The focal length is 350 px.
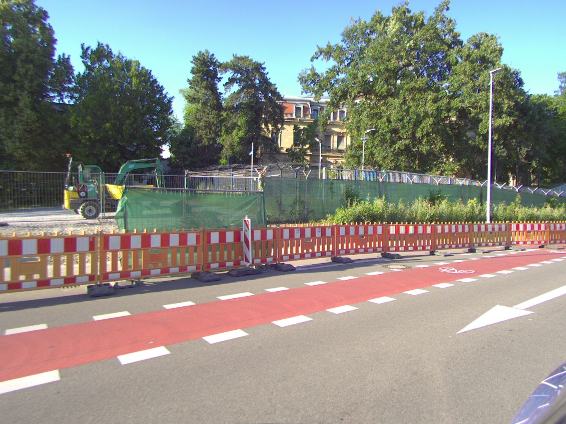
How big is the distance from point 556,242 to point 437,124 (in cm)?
1653

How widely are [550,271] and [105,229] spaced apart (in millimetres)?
13257

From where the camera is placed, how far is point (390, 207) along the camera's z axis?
656 inches

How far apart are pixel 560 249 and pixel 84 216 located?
64.0 ft

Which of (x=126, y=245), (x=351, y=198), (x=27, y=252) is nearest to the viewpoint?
(x=27, y=252)

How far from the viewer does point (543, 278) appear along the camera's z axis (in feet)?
25.8

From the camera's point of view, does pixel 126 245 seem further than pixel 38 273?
No

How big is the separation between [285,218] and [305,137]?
143ft

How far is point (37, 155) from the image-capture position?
26165mm

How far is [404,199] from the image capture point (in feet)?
65.9

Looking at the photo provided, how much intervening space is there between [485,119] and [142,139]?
29.3m

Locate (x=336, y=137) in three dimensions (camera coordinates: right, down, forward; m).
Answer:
(10.24, -13.60, 67.10)

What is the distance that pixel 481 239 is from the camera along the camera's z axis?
1693 centimetres

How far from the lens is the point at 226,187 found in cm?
2327

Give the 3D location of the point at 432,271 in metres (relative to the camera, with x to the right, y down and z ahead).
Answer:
(3.61, 1.38, 8.62)

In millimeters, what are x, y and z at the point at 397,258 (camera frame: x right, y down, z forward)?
(3531, 1380, 11038)

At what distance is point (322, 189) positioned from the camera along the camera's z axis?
55.6 feet

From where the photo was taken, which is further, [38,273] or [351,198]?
[351,198]

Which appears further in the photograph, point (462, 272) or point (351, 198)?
point (351, 198)

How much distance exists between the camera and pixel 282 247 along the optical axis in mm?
12271

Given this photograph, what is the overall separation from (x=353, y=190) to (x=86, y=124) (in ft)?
66.2

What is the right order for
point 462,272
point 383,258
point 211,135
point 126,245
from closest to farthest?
point 126,245
point 462,272
point 383,258
point 211,135

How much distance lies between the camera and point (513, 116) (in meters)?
30.0
